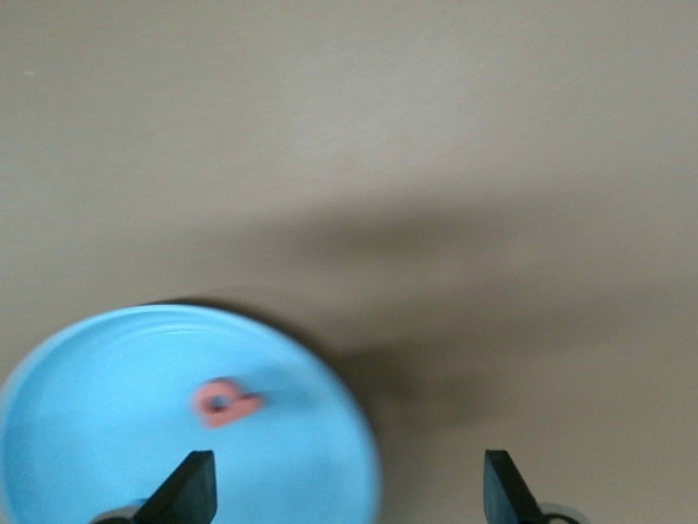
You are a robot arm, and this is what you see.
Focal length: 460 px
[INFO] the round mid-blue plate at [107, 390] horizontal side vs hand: left
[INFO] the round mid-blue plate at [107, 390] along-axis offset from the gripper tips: 3.1 inches
